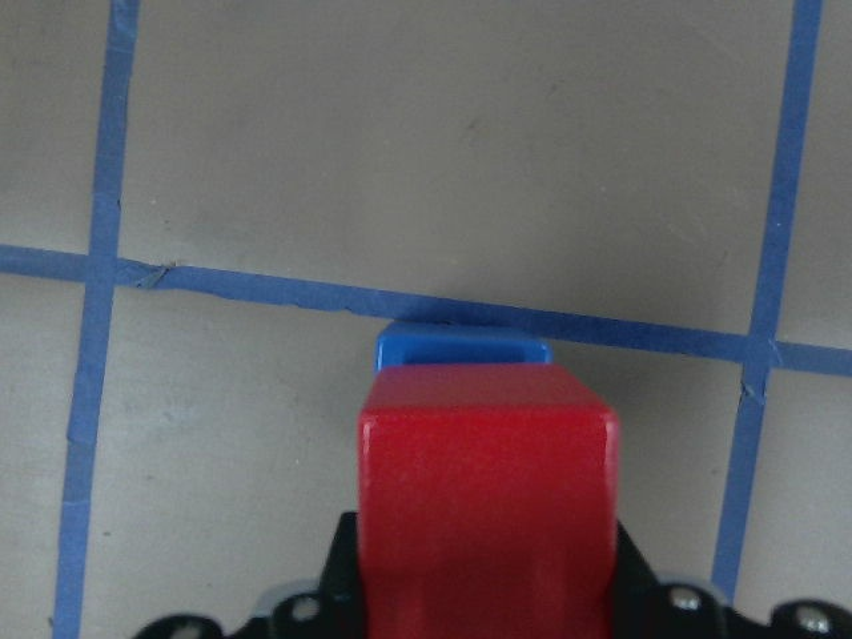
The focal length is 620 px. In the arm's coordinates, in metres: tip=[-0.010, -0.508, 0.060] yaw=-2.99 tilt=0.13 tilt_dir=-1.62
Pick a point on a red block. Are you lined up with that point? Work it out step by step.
Red block: pixel (486, 493)
Going straight down, the gripper lands at: (474, 542)
Gap right in the image ≈ -0.001 m
Gap up in the image ≈ 0.024 m
Image right, in the arm's axes = (cos(yaw), sin(yaw)) = (cos(-2.99), sin(-2.99)) = (-0.989, -0.151)
Image up, in the arm's axes = (-sin(yaw), cos(yaw)) = (0.151, -0.989)
Move = gap right · image right + gap up · image up = -0.001 · (-0.989, -0.151) + 0.024 · (0.151, -0.989) = (0.005, -0.024) m
New position = tip + move = (-0.010, -0.508) + (0.005, -0.024) = (-0.005, -0.532) m
Distance to move = √(0.005² + (-0.024)²) = 0.025 m
Lined up (within 0.02 m)? 0.025 ≥ 0.02, so no
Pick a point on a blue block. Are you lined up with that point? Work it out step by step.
Blue block: pixel (461, 346)
Going straight down, the gripper lands at: (474, 542)
Gap right in the image ≈ -0.001 m
Gap up in the image ≈ 0.050 m
Image right, in the arm's axes = (cos(yaw), sin(yaw)) = (cos(-2.99), sin(-2.99)) = (-0.989, -0.151)
Image up, in the arm's axes = (-sin(yaw), cos(yaw)) = (0.151, -0.989)
Move = gap right · image right + gap up · image up = -0.001 · (-0.989, -0.151) + 0.050 · (0.151, -0.989) = (0.009, -0.049) m
New position = tip + move = (-0.010, -0.508) + (0.009, -0.049) = (-0.001, -0.557) m
Distance to move = √(0.009² + (-0.049)²) = 0.050 m
Lined up (within 0.02 m)? 0.050 ≥ 0.02, so no
